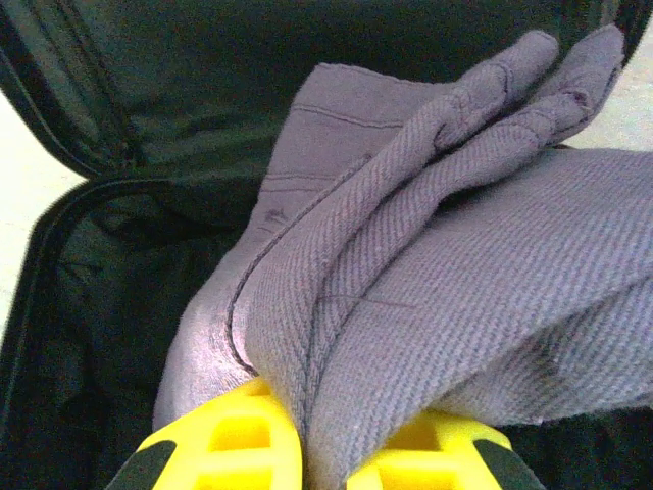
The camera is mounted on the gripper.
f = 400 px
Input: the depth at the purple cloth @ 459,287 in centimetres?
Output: The camera is 6.5cm from the purple cloth @ 459,287.
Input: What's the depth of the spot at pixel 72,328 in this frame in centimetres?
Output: About 25.0cm.
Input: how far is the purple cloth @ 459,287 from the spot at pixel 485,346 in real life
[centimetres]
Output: I'd say 1.1cm.
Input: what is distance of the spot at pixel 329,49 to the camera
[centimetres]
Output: It's roughly 25.0cm from the lens.
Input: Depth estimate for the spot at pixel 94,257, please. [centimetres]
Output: 26.5cm.
